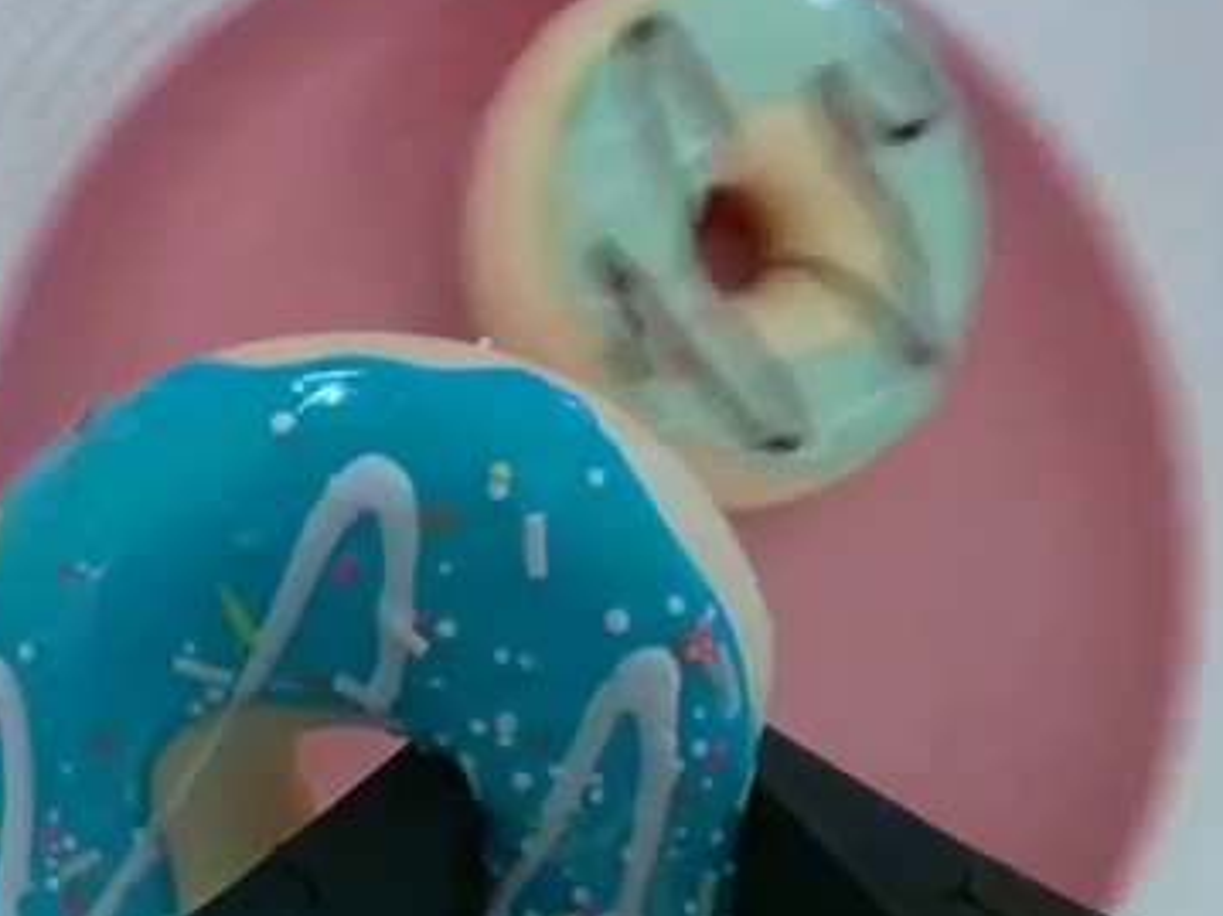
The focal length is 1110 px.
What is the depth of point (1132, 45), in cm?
23.1
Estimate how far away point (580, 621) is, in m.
0.082
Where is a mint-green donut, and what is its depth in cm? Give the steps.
Location: (734, 178)
Edge pixels: (525, 55), (953, 353)
Apparent size = √((953 − 525)² + (353 − 55)²) = 522 px
Actual size ≈ 7.7 cm
Depth = focal length × actual size ÷ apparent size = 1110 × 7.7 ÷ 522 = 16.4 cm
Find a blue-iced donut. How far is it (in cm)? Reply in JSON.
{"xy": [342, 706], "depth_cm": 8.7}
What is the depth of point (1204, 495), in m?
0.236
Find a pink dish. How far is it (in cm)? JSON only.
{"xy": [1108, 570], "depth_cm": 19.6}
